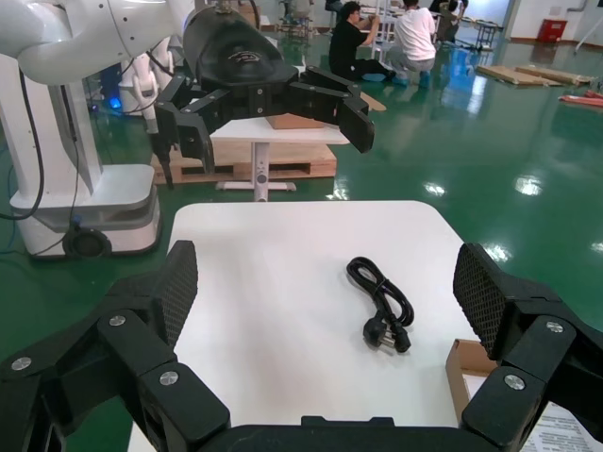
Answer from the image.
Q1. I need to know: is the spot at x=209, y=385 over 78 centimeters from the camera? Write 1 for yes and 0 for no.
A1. 0

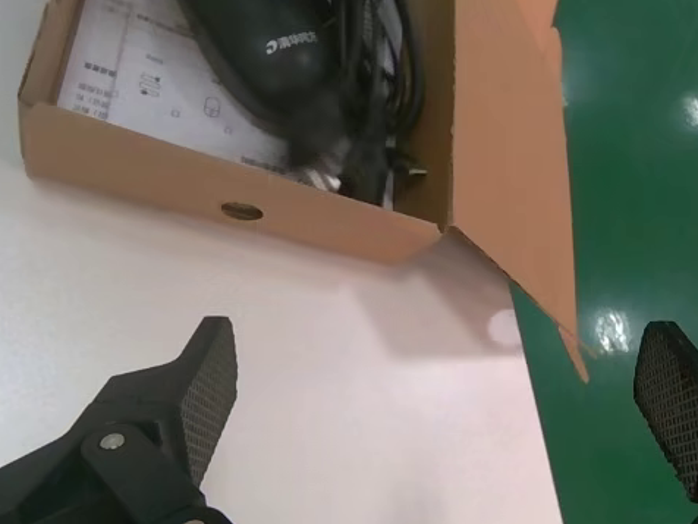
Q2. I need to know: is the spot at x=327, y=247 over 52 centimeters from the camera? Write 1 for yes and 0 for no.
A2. 0

